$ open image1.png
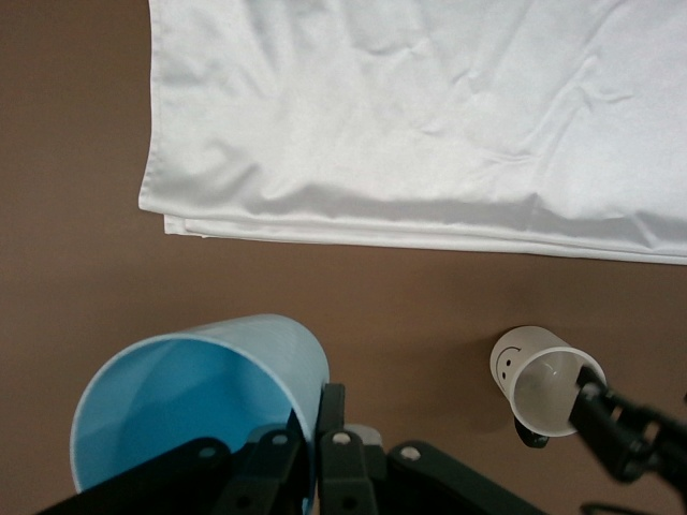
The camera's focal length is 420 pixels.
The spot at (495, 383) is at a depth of 19.6 inches.
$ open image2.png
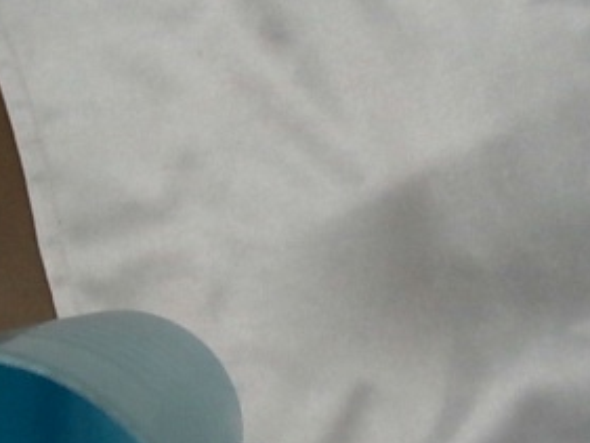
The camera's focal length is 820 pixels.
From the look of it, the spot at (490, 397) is 12.9 inches from the camera.
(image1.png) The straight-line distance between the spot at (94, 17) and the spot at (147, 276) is 11.5 inches.
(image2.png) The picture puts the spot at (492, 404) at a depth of 12.8 inches.
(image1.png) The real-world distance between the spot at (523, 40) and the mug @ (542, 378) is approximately 14.8 inches.
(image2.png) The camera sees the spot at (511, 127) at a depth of 12.7 inches.
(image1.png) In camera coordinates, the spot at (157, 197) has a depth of 18.6 inches.
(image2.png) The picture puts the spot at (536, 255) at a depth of 12.7 inches.
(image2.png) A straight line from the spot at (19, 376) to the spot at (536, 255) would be 8.2 inches long.
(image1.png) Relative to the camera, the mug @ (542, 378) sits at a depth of 19.1 inches.
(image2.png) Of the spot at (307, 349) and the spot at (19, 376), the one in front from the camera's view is the spot at (19, 376).
